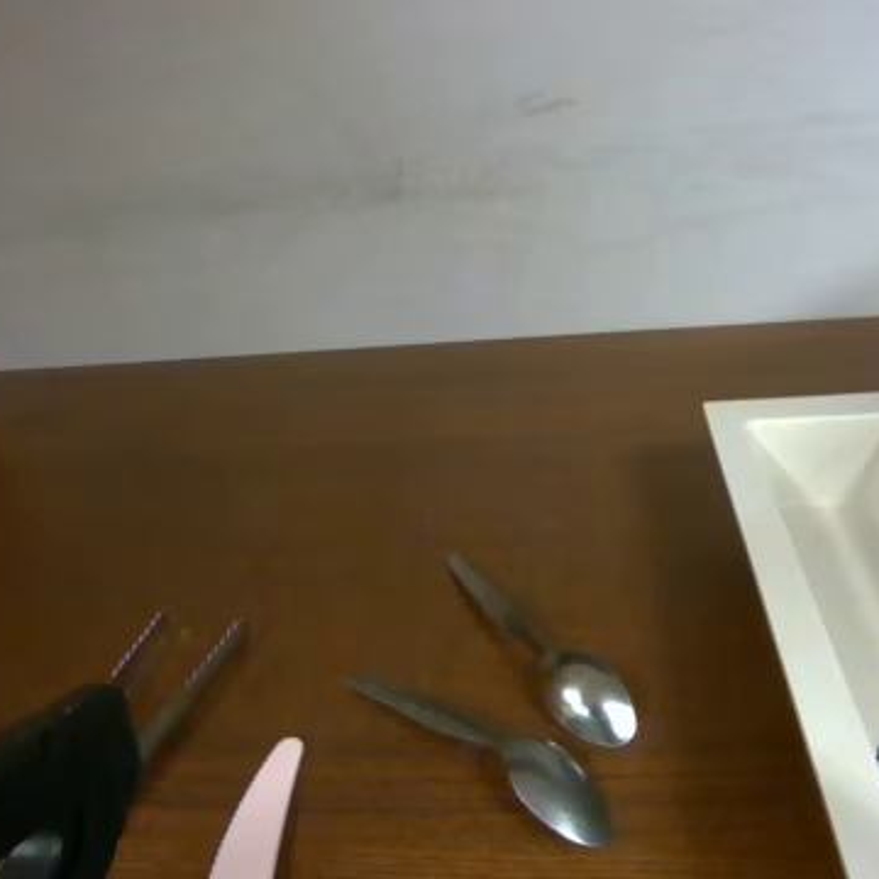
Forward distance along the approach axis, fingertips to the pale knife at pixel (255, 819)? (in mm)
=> Looks like 117 mm.
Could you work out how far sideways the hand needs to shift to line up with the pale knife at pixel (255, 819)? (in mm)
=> Approximately 90 mm to the left.
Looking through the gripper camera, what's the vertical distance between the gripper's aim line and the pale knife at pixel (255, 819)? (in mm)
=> That's 165 mm down, gripper frame.
